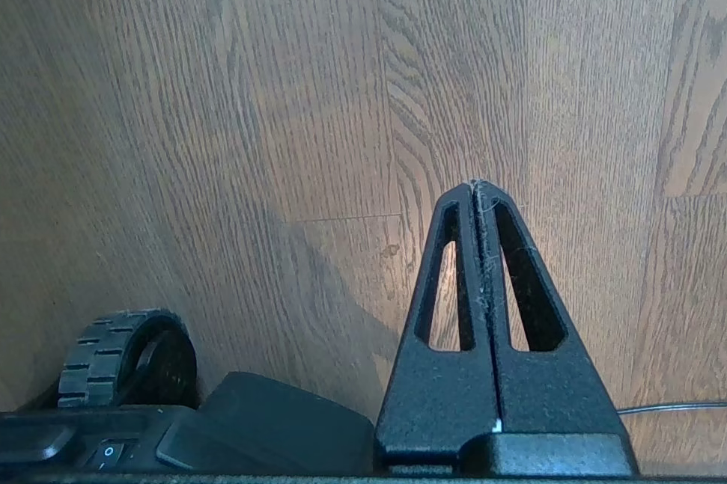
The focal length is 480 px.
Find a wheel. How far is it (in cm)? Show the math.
Position in the image: (131, 359)
Endpoints: (66, 358), (194, 358)
Apparent span = 194 − 66 = 128 px
Actual span ≈ 12.1 cm
Distance = focal length × actual span / apparent span = 480 × 12.1 / 128 = 45.4 cm
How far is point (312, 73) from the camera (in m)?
0.427
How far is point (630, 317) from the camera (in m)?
0.516
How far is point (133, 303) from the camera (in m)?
0.530
